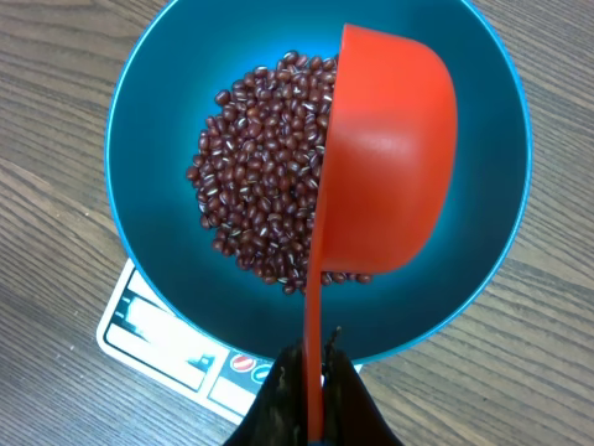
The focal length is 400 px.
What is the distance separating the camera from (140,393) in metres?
0.265

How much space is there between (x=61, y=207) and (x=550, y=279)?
1.046ft

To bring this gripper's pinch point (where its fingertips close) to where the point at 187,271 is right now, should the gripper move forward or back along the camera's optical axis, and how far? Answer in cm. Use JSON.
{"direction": "forward", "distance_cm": 8.9}

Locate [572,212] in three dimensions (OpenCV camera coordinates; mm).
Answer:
(175, -7, 243)

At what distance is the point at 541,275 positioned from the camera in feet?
0.800

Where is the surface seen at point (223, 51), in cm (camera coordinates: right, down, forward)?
(-3.5, -8.3, 19.5)

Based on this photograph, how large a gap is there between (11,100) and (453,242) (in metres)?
0.291

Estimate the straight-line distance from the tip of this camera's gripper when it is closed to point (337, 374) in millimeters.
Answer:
20

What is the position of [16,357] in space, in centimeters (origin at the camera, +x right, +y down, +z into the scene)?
(-18.2, 8.8, 27.3)

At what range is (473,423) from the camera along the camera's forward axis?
247mm

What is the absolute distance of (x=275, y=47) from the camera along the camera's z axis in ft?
0.677

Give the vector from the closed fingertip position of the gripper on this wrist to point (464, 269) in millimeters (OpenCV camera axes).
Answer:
(64, -15, 68)

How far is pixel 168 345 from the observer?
0.808 ft

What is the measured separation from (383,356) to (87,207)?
8.49 inches

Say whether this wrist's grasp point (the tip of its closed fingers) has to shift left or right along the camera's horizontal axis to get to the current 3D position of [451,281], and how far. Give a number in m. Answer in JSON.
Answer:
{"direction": "right", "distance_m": 0.059}

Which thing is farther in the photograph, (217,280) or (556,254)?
(556,254)

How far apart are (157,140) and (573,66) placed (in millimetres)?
255

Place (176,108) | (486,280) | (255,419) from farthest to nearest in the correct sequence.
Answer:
(176,108) → (486,280) → (255,419)

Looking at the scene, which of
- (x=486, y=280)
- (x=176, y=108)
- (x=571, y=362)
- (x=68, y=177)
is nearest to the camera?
(x=486, y=280)

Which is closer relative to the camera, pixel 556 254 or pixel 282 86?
pixel 282 86

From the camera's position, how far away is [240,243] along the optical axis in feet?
0.679

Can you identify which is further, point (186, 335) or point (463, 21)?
point (186, 335)

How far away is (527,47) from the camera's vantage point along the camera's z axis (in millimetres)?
247

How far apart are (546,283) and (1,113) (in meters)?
0.371

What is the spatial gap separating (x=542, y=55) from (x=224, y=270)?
23.8 centimetres

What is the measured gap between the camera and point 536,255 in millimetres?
244

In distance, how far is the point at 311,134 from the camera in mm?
200
